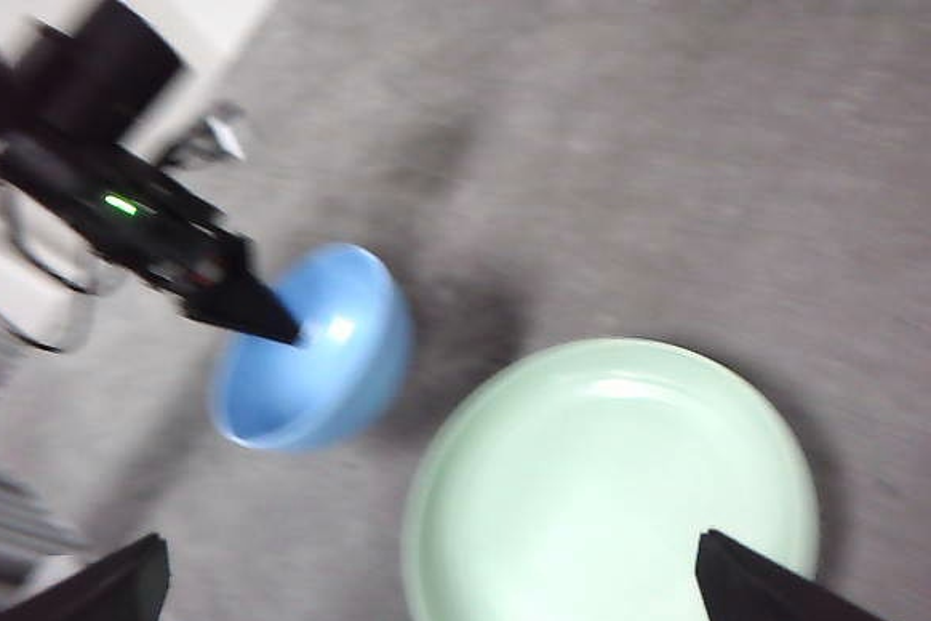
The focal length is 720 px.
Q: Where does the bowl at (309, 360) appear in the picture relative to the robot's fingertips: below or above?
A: Above.
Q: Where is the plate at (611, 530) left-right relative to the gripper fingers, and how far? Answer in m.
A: 0.091 m to the right.
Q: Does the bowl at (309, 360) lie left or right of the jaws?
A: Left.
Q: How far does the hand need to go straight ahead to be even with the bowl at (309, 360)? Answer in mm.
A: 357 mm.
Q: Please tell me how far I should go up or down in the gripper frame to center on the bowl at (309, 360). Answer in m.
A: 0.091 m down.
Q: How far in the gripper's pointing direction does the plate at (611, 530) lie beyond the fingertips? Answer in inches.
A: 8.3 in.
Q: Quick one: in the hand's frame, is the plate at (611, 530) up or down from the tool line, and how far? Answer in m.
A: 0.132 m down.
